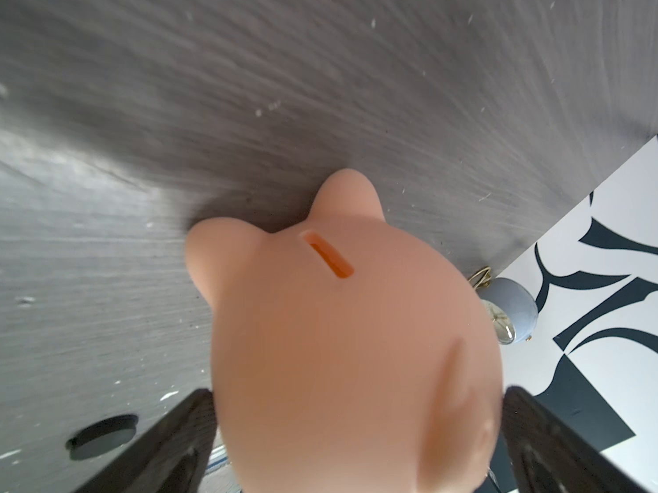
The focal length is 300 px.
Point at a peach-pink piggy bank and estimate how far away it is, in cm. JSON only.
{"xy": [357, 386], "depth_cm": 7.4}
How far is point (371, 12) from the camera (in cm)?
9.2
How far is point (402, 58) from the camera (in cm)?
11.0
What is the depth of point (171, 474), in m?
0.080
